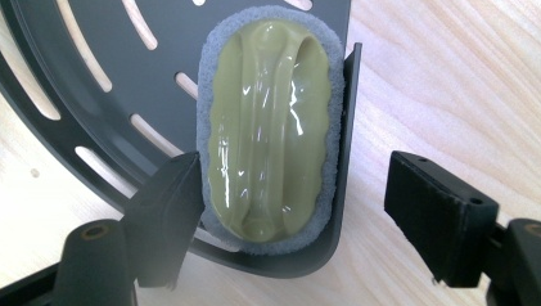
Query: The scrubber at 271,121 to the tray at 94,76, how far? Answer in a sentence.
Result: The estimated distance from the tray at 94,76 to the scrubber at 271,121 is 13 cm.
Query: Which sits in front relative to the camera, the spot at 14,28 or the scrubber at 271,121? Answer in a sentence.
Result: Of the two, the spot at 14,28 and the scrubber at 271,121, the one nearest the camera is the scrubber at 271,121.
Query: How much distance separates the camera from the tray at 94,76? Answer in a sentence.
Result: The tray at 94,76 lies at roughly 18 cm from the camera.
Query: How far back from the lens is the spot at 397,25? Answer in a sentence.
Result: Along the camera's viewing axis, the spot at 397,25 is 17 cm out.
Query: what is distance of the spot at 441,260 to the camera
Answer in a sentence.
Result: In camera coordinates, the spot at 441,260 has a depth of 7 cm.
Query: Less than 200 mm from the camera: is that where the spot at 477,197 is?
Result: Yep.
